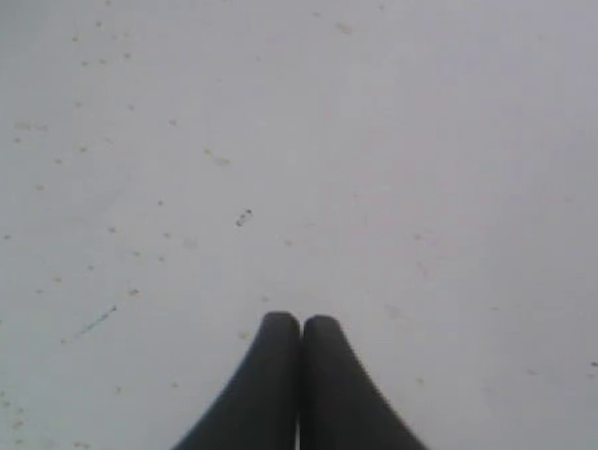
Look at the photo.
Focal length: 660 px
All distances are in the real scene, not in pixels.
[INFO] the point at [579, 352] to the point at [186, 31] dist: 19.2 cm
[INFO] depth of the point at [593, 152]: 25.6 cm
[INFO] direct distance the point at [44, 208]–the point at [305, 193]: 9.6 cm
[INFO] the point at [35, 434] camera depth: 23.7 cm
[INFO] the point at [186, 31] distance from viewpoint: 25.2 cm
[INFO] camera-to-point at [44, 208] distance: 24.4 cm
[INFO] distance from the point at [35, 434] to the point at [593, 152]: 23.2 cm
